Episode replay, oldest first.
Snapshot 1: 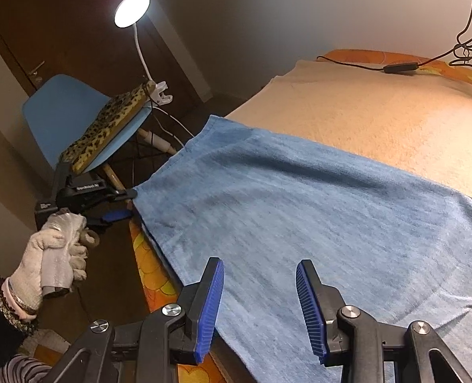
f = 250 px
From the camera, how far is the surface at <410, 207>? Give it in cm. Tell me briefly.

Close to 17.5 cm.

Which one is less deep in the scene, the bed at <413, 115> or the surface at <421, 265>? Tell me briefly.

I'd say the surface at <421, 265>.

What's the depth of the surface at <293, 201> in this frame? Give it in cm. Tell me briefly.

It's about 24.2 cm away.

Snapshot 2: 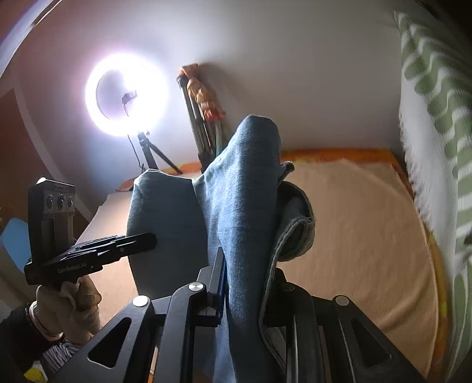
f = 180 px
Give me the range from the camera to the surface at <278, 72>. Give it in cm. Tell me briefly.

I'd say 35.0 cm.

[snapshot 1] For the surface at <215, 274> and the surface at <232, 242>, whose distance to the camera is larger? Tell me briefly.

I think the surface at <232, 242>.

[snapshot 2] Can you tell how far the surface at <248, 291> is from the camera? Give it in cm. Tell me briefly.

Maybe 7.7 cm.

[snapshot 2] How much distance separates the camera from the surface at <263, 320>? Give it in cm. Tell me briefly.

Close to 7.2 cm.

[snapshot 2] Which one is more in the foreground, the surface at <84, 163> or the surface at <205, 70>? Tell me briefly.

The surface at <205, 70>, I think.

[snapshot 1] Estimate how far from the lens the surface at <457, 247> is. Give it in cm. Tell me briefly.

12.3 cm, roughly.

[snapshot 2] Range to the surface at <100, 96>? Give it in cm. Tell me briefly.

The camera is 38.3 cm from the surface at <100, 96>.

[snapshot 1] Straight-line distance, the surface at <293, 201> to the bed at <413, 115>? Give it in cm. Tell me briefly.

Close to 20.6 cm.

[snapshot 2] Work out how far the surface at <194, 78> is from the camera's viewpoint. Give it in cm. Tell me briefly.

That's 37.0 cm.

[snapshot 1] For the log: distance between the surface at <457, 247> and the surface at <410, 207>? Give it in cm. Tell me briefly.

Around 6.0 cm.

